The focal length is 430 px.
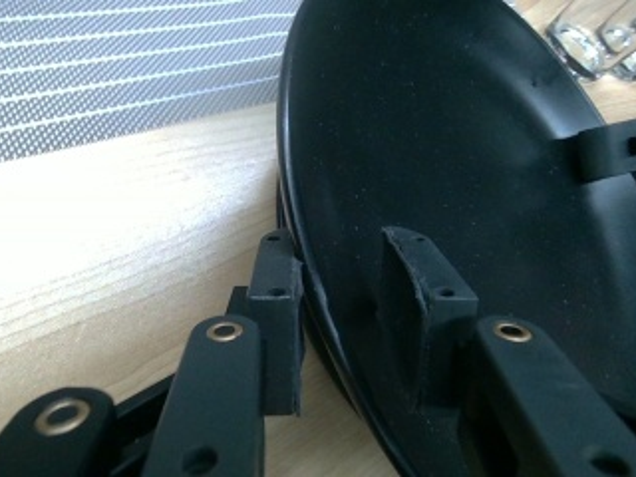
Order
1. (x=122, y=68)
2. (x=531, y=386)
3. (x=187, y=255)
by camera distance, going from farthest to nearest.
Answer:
(x=122, y=68) > (x=187, y=255) > (x=531, y=386)

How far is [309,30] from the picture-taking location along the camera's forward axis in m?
0.144

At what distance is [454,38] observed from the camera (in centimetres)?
20.1

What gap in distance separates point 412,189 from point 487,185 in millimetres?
45

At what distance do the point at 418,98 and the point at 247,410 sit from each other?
0.164 meters

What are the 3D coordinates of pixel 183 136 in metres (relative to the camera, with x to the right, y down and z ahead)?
(-0.056, -0.043, 0.178)

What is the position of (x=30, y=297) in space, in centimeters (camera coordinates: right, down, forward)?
(-9.1, 1.9, 13.2)

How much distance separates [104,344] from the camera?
0.135 metres

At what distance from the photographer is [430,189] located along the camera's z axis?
0.176 metres

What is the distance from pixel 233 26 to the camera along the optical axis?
215mm

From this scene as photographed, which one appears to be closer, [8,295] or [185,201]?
[8,295]

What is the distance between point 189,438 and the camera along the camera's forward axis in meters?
0.049

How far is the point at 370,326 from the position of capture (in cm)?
11.1

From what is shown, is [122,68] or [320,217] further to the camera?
[122,68]

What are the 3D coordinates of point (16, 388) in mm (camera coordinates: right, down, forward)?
(-88, 44, 121)

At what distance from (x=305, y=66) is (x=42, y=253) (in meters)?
0.107

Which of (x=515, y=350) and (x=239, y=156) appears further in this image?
(x=239, y=156)

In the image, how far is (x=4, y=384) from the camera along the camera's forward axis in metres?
0.120

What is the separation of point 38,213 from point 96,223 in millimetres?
18

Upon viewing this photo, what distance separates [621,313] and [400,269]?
0.553 feet

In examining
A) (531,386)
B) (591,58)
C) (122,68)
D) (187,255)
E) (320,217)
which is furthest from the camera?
(591,58)

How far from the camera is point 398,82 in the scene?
180 mm

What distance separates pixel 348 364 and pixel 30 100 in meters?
0.155
